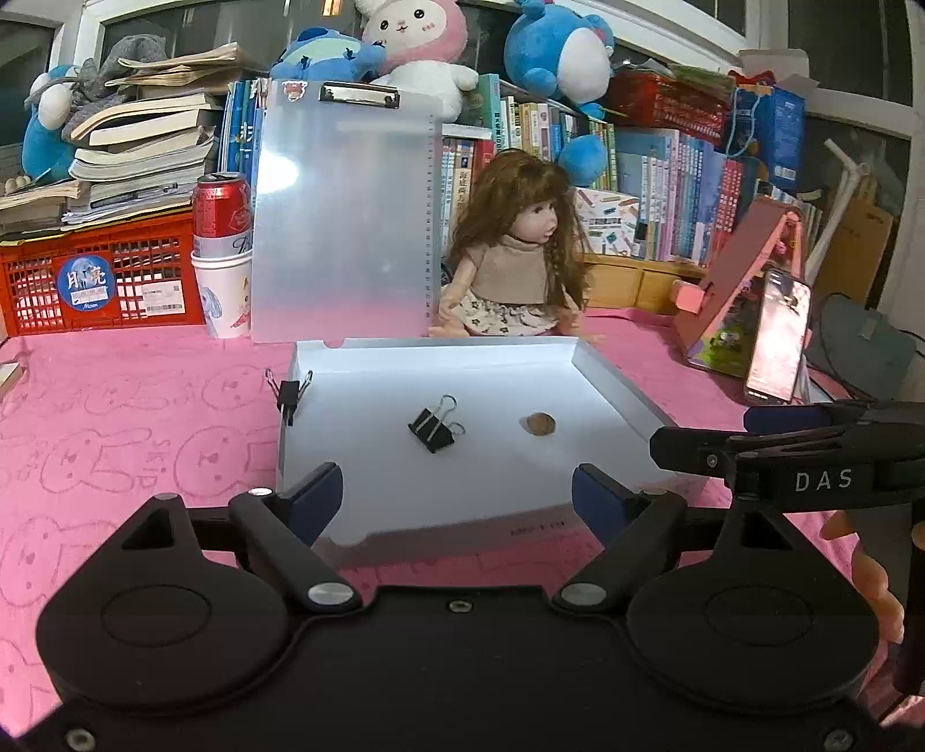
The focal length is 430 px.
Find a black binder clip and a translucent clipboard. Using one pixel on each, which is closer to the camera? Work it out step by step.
Black binder clip: pixel (428, 427), depth ≈ 32.5 cm
Translucent clipboard: pixel (348, 170), depth ≈ 45.5 cm
Comparison: 32.5 < 45.5
Closer: black binder clip
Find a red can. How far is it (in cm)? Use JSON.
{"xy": [223, 228], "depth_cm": 37.8}
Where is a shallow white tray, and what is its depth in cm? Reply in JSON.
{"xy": [499, 486], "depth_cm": 29.1}
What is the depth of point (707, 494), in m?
0.300
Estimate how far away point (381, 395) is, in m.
0.370
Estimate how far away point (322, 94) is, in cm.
41.1
